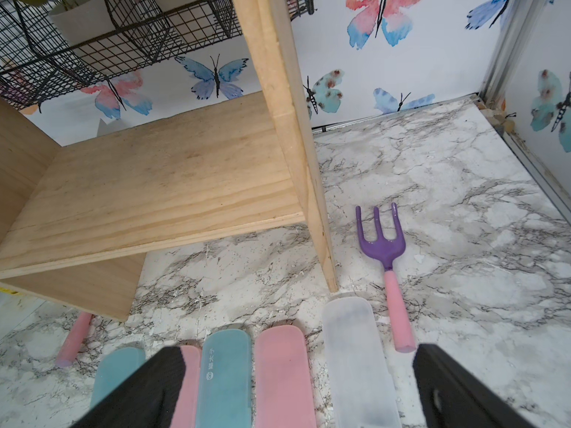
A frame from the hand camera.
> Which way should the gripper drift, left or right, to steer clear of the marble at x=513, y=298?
left
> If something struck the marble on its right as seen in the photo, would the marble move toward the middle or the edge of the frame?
the middle
